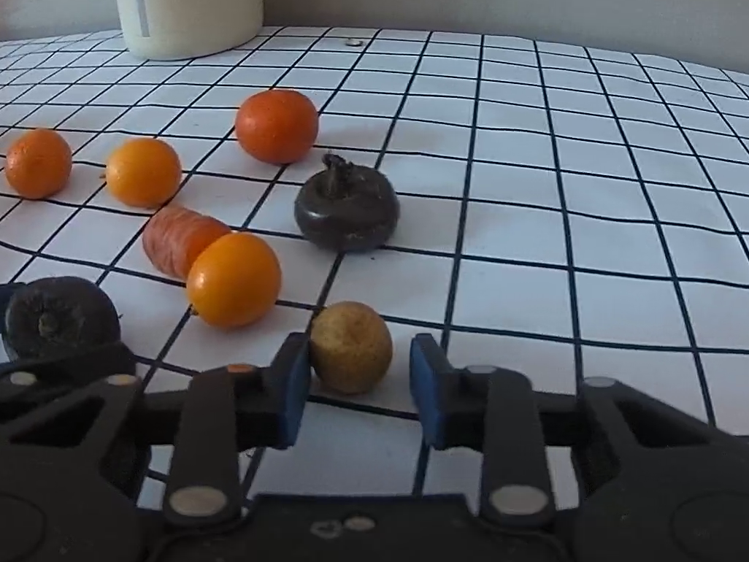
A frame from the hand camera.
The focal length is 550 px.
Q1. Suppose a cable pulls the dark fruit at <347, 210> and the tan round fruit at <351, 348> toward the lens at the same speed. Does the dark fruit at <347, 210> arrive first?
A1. no

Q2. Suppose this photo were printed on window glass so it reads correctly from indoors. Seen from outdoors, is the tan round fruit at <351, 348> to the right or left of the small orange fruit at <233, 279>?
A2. left

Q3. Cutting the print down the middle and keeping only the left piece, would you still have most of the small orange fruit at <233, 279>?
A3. yes

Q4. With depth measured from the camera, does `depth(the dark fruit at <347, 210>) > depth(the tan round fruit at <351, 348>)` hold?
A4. yes

